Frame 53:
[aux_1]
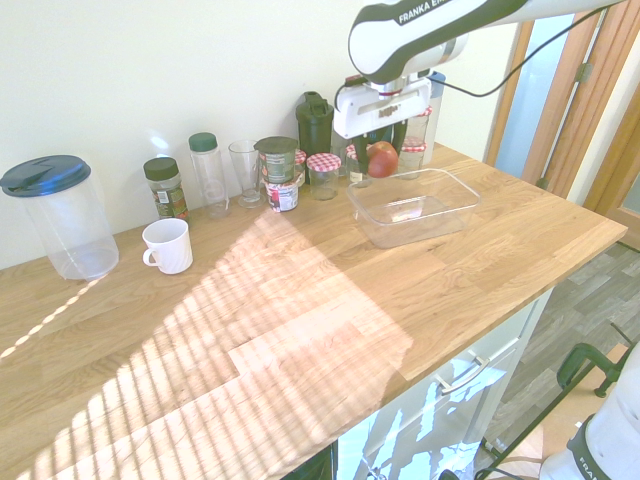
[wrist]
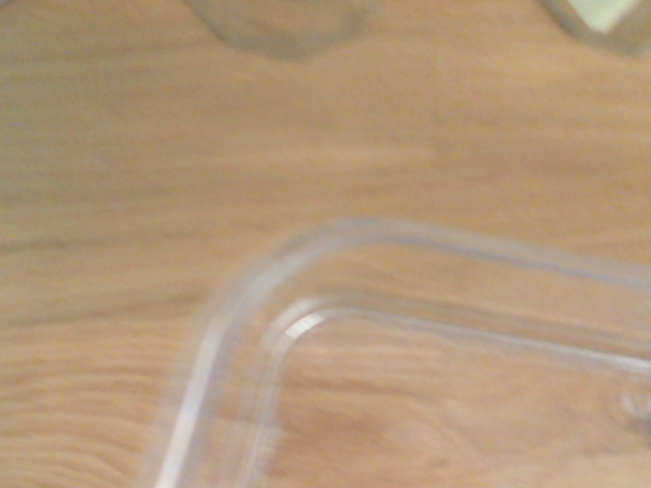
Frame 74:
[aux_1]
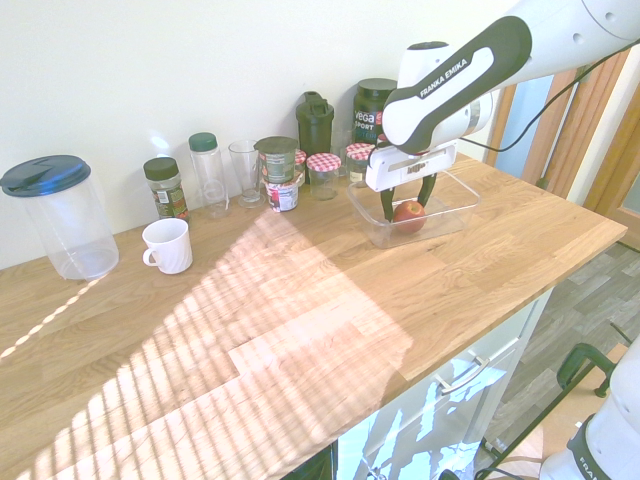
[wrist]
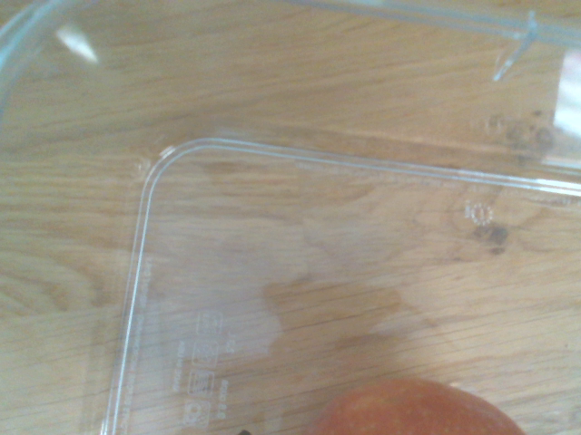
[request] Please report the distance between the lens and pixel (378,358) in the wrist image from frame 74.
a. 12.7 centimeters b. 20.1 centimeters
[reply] b.
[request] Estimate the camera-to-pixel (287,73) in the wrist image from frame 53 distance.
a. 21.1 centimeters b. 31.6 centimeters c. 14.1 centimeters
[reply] b.
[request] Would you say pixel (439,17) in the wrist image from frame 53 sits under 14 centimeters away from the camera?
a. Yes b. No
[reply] b.
